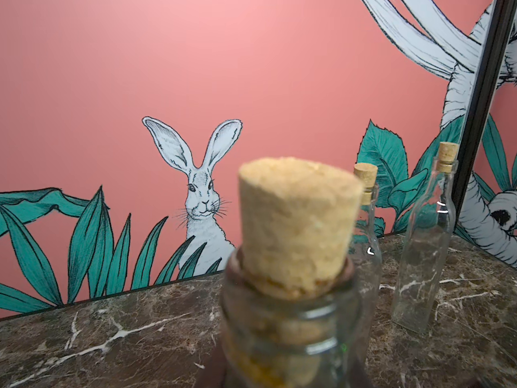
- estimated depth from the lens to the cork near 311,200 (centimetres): 5
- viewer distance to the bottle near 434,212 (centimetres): 36
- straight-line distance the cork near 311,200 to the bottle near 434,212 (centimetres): 37
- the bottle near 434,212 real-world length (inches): 11
